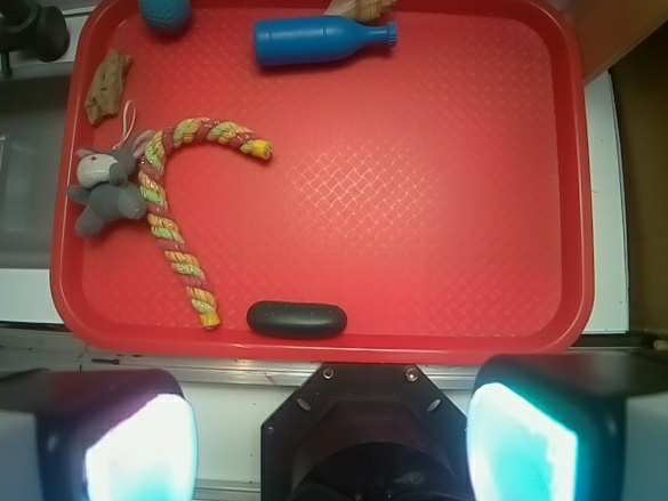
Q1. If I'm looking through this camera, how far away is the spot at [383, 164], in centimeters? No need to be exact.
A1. 31 cm

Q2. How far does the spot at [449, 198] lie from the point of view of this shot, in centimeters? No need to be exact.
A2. 31 cm

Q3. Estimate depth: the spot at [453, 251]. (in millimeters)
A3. 303 mm

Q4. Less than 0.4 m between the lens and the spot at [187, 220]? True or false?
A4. true

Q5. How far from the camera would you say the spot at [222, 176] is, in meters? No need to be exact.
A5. 0.30 m

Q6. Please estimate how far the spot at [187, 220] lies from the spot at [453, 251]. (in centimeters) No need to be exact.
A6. 21 cm

